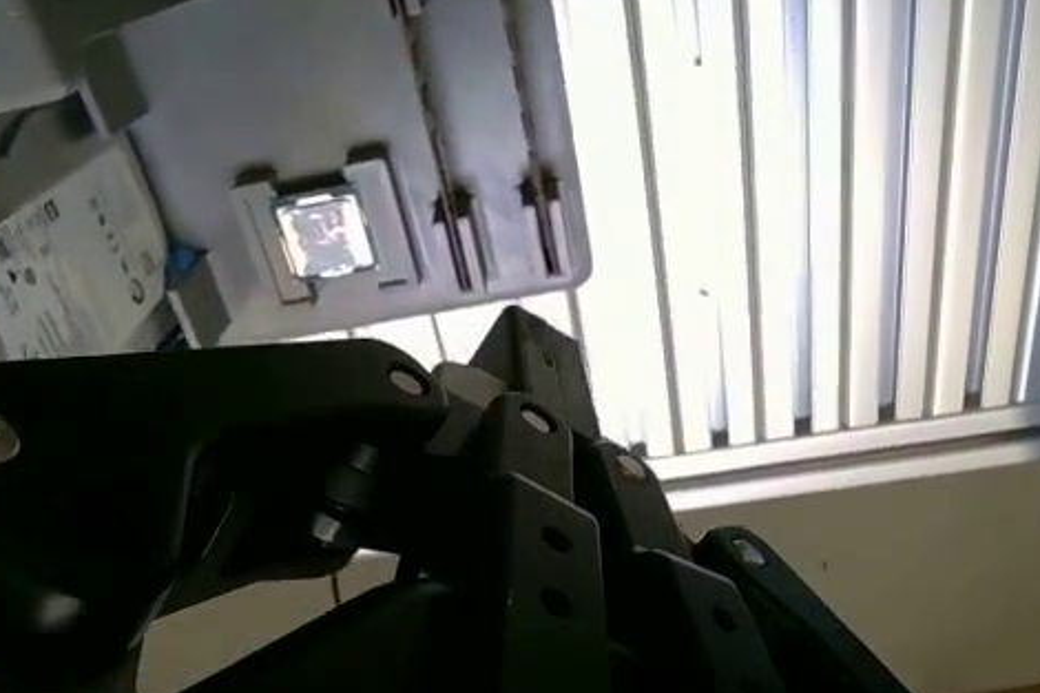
Hey, how wide's the processor chip? Round it. Say it as you would aloud.
Answer: four centimetres
What's the camera's distance to the processor chip? Round it. Say it as you would aloud.
Answer: thirty-five centimetres
